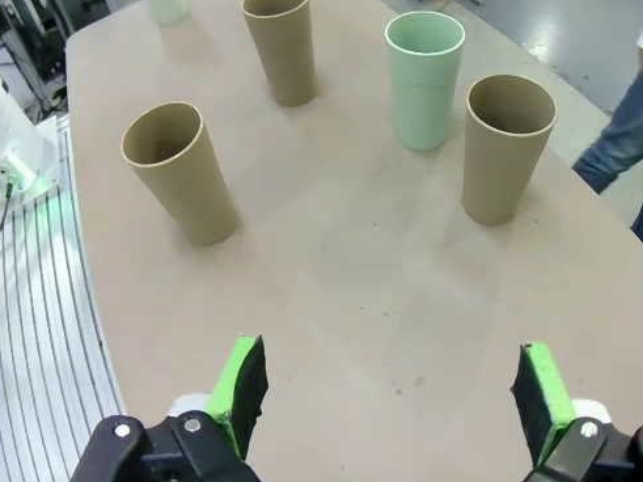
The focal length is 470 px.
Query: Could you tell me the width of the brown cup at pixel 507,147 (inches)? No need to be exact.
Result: ~3 in
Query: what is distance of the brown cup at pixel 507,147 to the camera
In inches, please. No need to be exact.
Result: ~16 in
